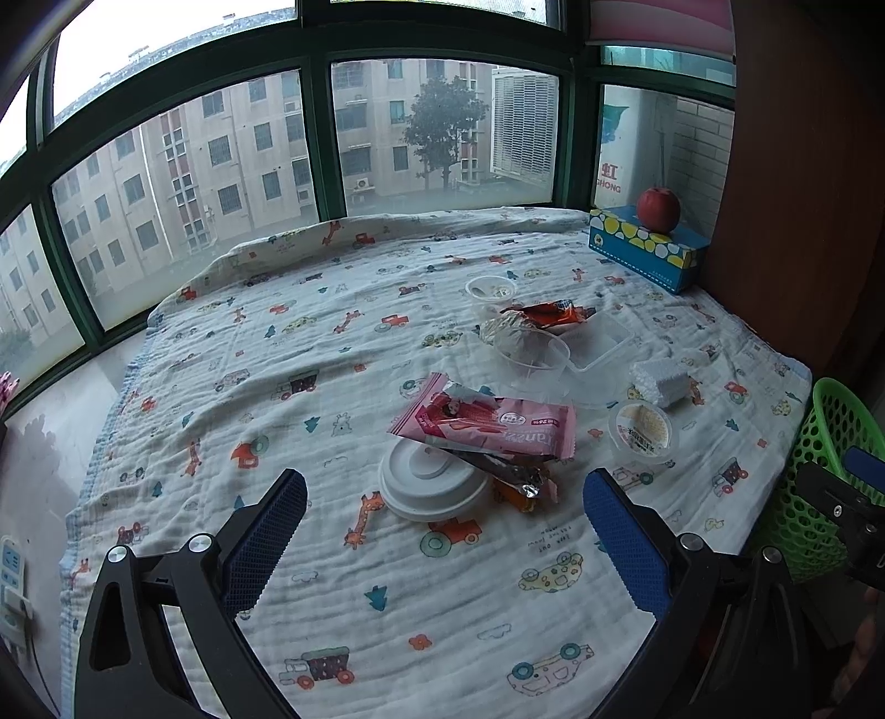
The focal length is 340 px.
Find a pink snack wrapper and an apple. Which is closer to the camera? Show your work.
Pink snack wrapper: at (447, 410), depth: about 26.1 cm
Apple: at (659, 208), depth: about 44.5 cm
Comparison: 26.1 < 44.5
Answer: pink snack wrapper
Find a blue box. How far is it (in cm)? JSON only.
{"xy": [671, 260], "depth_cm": 45.2}
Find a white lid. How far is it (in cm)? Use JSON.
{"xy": [425, 483], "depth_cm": 23.8}
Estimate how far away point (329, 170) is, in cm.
52.7
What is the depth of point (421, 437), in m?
0.240
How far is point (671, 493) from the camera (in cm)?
23.1
